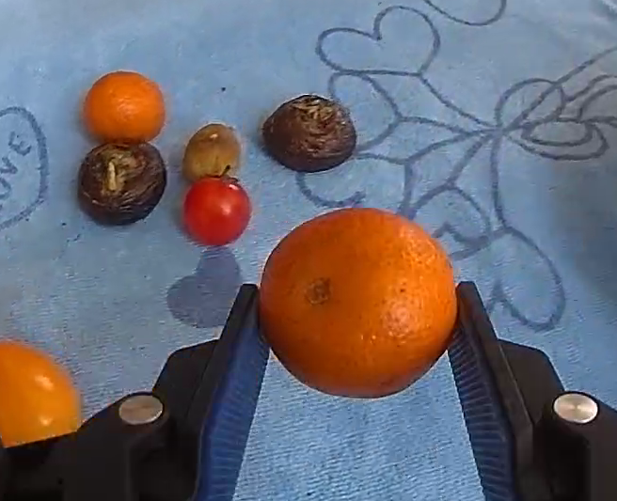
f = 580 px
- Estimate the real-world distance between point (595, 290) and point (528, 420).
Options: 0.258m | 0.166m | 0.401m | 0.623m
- 0.166m
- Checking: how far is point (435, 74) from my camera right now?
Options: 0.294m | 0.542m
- 0.294m
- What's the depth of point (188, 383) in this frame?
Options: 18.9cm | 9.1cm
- 9.1cm
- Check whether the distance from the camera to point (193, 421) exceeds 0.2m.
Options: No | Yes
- No
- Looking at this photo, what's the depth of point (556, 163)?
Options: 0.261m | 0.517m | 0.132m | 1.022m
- 0.261m
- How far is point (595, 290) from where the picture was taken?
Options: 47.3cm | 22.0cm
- 22.0cm
